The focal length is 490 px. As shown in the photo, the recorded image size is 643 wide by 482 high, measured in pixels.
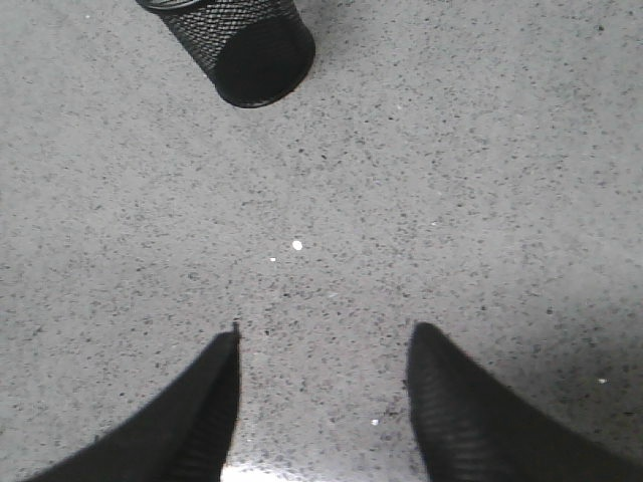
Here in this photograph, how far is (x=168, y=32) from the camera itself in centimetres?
42.2

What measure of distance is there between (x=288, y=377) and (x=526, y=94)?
8.43 inches

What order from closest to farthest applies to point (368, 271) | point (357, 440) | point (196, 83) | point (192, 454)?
point (192, 454), point (357, 440), point (368, 271), point (196, 83)

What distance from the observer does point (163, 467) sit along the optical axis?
3.05 inches

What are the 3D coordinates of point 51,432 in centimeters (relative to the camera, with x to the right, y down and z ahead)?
(-17.0, 12.5, 30.8)

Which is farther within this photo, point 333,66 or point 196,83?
point 196,83

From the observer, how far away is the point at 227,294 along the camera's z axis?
1.002 ft

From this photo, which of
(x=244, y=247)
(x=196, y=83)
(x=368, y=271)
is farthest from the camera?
(x=196, y=83)

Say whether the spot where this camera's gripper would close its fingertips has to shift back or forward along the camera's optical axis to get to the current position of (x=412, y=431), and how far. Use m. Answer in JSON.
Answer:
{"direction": "forward", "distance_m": 0.125}

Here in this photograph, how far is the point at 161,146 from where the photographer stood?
1.225ft

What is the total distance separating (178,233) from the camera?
1.103 ft

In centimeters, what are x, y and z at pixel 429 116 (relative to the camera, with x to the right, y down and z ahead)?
(6.5, -7.1, 30.8)

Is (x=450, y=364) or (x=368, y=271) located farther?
(x=368, y=271)

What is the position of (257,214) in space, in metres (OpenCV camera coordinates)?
(-0.044, -0.011, 0.321)

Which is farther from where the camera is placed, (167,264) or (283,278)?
(167,264)

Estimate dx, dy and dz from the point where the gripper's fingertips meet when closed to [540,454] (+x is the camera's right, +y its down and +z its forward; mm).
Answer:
(28, -2, -52)

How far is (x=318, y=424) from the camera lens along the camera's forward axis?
0.258 m

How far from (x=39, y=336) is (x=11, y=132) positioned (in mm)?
205

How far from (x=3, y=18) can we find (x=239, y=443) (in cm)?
51.1

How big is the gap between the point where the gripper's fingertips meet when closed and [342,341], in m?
0.157

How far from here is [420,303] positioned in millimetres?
265

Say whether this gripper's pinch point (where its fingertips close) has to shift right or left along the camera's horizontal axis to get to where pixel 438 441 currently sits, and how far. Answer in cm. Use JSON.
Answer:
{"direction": "right", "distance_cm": 2.4}

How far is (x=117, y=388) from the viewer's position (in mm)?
305

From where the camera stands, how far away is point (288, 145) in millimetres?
335

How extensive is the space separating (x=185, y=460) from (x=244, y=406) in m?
0.196

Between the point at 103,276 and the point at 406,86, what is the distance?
0.795 feet

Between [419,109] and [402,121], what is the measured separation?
13 millimetres
